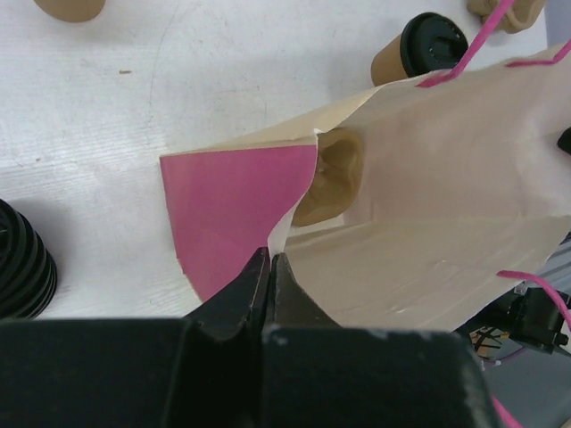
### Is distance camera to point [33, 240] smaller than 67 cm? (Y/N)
Y

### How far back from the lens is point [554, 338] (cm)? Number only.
44.0

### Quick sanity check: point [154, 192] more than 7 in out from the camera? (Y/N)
Y

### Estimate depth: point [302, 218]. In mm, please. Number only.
389

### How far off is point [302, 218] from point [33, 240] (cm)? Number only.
24.7

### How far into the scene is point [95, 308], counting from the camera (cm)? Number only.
36.4

